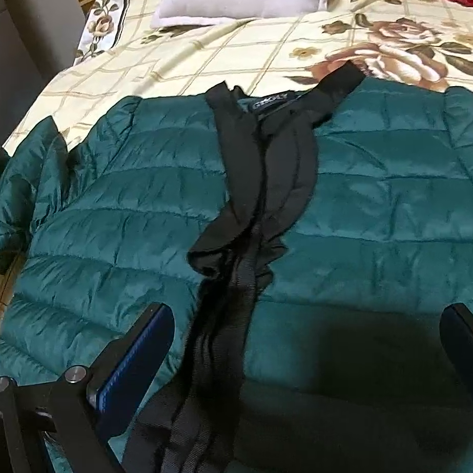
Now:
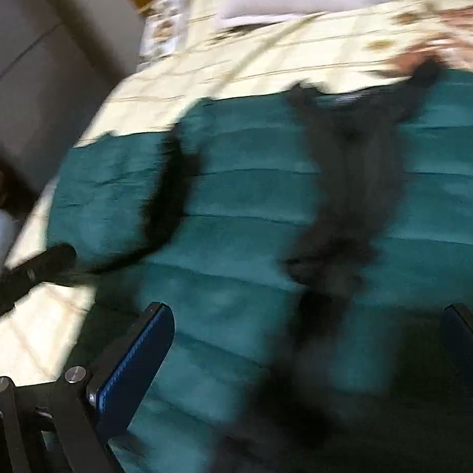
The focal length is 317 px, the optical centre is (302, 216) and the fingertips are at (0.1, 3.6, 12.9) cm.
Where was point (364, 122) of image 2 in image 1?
[279, 124]
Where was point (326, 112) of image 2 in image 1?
[245, 114]
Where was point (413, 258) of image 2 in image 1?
[320, 253]
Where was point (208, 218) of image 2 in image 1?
[126, 212]
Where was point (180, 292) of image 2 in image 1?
[94, 284]
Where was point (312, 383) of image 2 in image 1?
[223, 372]
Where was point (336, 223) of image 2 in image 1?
[248, 220]
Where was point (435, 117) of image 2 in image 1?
[347, 122]
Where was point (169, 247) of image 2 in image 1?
[87, 239]
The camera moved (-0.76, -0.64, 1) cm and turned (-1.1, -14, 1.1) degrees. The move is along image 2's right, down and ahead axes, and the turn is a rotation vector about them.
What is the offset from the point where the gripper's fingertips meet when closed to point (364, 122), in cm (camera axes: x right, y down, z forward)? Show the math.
Match in image 1: (279, 124)
Lens distortion: small
Without the rotation = (279, 124) rotated by (1.1, 14, -1.1) degrees = (355, 116)
Shift in x = 355 - 364 = -9 px, too small to triangulate
Estimated depth ≈ 24.8 cm
Right of the camera ≈ 5.1 cm
Down from the camera ≈ -7.7 cm
Offset = (right, down, depth) - fingertips = (5.1, -7.7, 24.8) - (0.1, 3.6, 12.9) = (5.0, -11.3, 11.9) cm
Between the fingers? no
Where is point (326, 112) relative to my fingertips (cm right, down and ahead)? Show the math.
Match in image 1: (245, 114)
Lens distortion: small
Without the rotation = (245, 114) rotated by (1.1, 14, -1.1) degrees = (321, 109)
Shift in x = 321 - 326 = -5 px, too small to triangulate
Estimated depth ≈ 27.1 cm
Right of the camera ≈ 2.1 cm
Down from the camera ≈ -9.2 cm
Offset = (right, down, depth) - fingertips = (2.1, -9.2, 27.1) - (0.1, 3.6, 12.9) = (2.0, -12.8, 14.2) cm
Between the fingers? no
